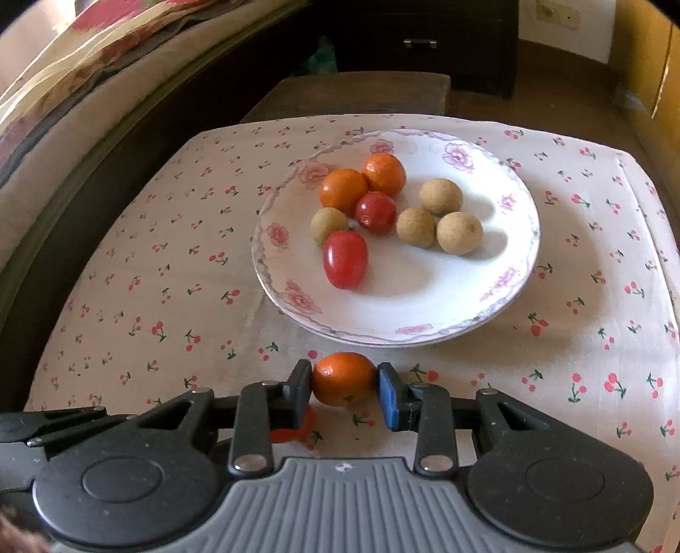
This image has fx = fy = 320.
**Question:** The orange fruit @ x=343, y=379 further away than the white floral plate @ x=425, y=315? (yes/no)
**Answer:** no

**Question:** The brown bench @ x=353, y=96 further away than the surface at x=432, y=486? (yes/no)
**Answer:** yes

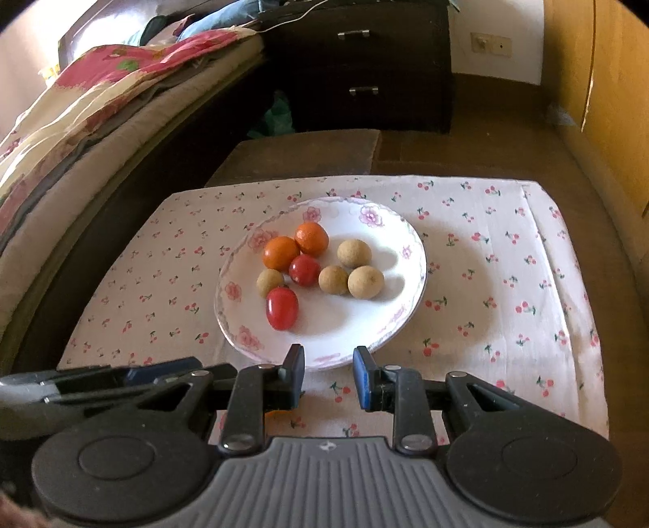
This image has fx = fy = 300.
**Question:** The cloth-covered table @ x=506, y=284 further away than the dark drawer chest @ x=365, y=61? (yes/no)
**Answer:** no

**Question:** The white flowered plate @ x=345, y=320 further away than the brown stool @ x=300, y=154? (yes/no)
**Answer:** no

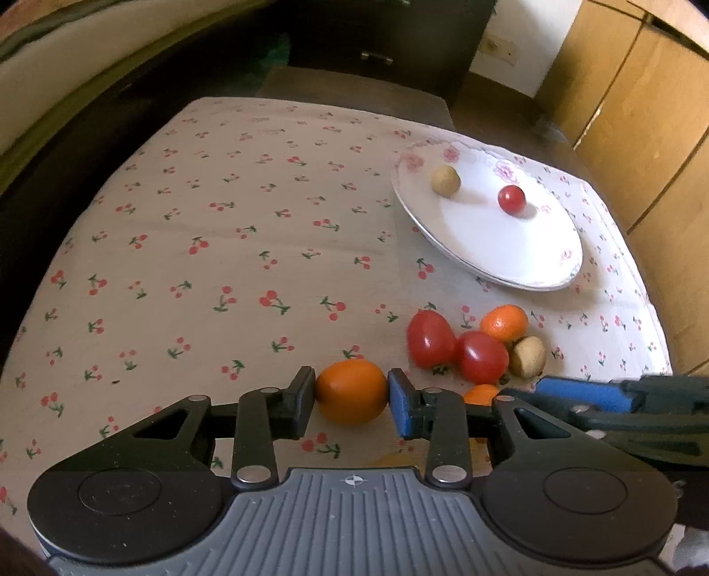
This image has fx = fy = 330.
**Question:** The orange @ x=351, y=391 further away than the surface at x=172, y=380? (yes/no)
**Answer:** no

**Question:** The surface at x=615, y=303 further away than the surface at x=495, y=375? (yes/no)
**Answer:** yes

